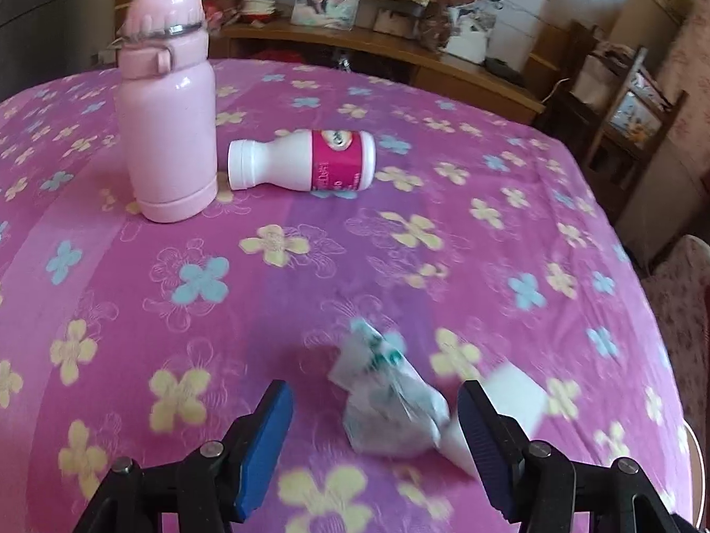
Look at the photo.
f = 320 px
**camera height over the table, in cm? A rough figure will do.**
16 centimeters.

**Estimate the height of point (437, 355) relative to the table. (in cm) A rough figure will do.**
0 centimeters.

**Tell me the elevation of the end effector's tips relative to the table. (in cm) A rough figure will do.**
4 centimeters.

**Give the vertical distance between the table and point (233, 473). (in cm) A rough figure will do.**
8 centimeters.

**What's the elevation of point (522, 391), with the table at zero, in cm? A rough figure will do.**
3 centimeters.

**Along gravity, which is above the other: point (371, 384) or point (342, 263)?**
Point (371, 384).

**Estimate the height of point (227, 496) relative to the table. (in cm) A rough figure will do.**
8 centimeters.

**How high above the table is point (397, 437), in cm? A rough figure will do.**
2 centimeters.

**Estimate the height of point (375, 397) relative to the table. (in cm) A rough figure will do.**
3 centimeters.

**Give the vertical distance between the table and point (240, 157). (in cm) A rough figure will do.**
3 centimeters.

